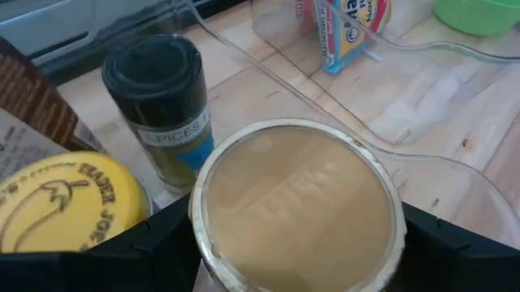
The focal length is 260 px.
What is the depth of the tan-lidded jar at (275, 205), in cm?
7.2
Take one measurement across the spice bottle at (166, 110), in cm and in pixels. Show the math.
Actual span ≈ 4.2 cm
Opposite edges: (132, 131), (206, 88)
Span in the image = sqrt((206 - 132)^2 + (131 - 88)^2) = 86 px
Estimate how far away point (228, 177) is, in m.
0.08
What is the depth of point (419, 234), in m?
0.07
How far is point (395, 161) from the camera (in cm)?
22.8
